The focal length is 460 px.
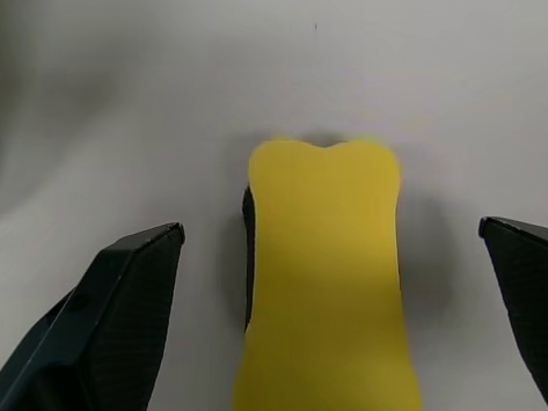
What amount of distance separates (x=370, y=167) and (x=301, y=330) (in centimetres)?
4.0

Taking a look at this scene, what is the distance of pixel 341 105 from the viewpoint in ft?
0.408

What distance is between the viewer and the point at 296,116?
124mm

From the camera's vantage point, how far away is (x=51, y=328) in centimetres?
6.4

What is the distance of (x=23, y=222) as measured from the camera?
0.115 m

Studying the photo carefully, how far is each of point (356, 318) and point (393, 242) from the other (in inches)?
0.73

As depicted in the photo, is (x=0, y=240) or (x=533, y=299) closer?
(x=533, y=299)

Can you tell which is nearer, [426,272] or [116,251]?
[116,251]

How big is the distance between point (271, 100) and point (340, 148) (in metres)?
0.029

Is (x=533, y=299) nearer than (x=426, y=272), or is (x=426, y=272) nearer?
(x=533, y=299)

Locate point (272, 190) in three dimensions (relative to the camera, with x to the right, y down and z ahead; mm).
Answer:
(0, -3, 102)

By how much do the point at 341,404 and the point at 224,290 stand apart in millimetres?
38

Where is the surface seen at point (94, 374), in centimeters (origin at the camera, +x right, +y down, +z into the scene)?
(-2.4, 2.3, 6.2)

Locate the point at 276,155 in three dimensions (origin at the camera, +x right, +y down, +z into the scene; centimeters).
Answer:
(0.1, -1.1, 10.4)

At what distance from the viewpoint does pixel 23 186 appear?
0.116 meters

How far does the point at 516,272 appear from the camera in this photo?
3.46 inches

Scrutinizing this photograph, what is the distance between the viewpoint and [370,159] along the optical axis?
0.105m

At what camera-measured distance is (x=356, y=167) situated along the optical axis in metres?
0.104

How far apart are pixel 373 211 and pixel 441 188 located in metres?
0.026

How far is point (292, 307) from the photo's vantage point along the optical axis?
9.5 cm

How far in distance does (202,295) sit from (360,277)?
0.039 metres
